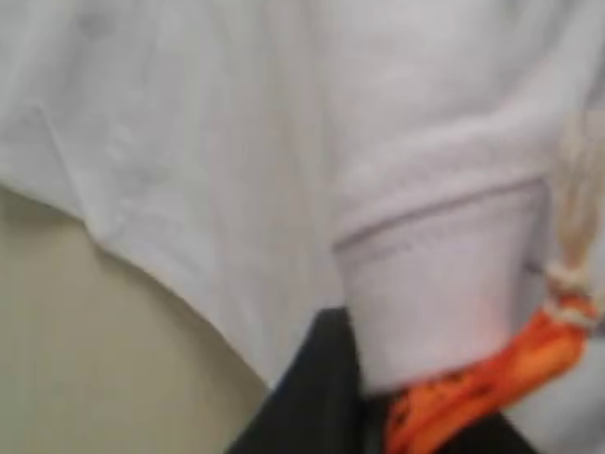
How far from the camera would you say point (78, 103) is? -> Seen from the camera, point (78, 103) lies at a depth of 10.7 in.
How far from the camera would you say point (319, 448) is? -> Seen from the camera, point (319, 448) lies at a depth of 3.2 in.
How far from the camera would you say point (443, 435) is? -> Seen from the camera, point (443, 435) lies at a depth of 3.3 in.
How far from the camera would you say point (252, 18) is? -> Seen from the camera, point (252, 18) lies at a depth of 9.7 in.
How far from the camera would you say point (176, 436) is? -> Seen from the camera, point (176, 436) lies at a depth of 11.8 in.
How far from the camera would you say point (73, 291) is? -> Seen from the camera, point (73, 291) lies at a depth of 11.5 in.
